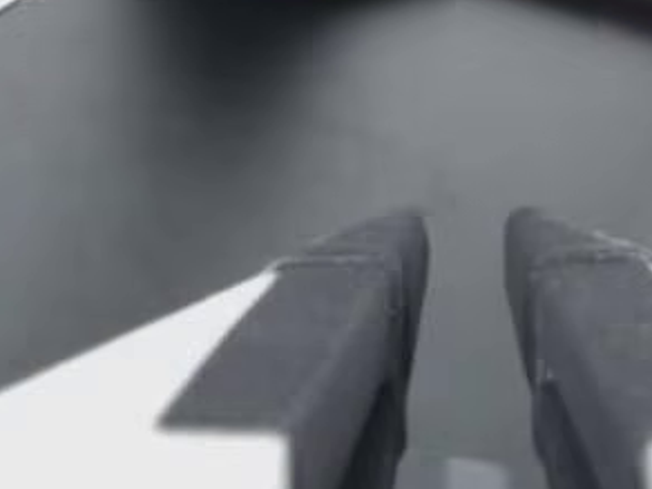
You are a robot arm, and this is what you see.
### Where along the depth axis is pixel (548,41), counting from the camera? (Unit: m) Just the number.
0.637

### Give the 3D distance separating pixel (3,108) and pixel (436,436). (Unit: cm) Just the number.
19.3

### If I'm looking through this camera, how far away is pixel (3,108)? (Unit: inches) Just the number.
20.0

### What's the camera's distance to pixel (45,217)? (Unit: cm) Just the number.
47.1

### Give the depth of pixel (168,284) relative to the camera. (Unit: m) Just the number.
0.460

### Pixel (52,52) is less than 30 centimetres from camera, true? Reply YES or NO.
NO

